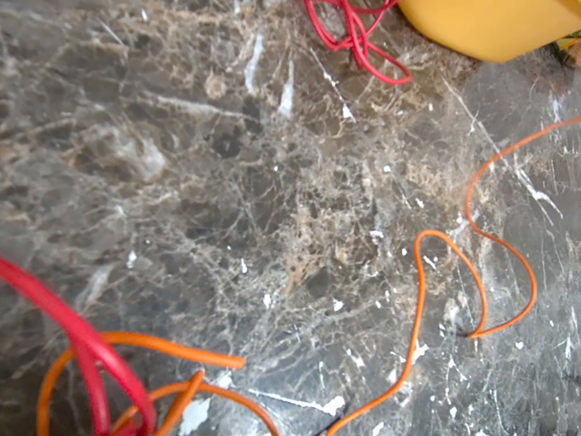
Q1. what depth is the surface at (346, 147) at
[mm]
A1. about 172 millimeters

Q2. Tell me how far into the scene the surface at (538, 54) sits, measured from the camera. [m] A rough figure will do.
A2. about 0.38 meters

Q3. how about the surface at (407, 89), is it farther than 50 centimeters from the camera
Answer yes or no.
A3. no

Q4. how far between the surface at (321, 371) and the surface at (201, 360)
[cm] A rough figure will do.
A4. about 5 centimeters

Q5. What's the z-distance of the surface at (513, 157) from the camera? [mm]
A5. about 295 millimeters

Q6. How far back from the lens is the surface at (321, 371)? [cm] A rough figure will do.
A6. about 14 centimeters

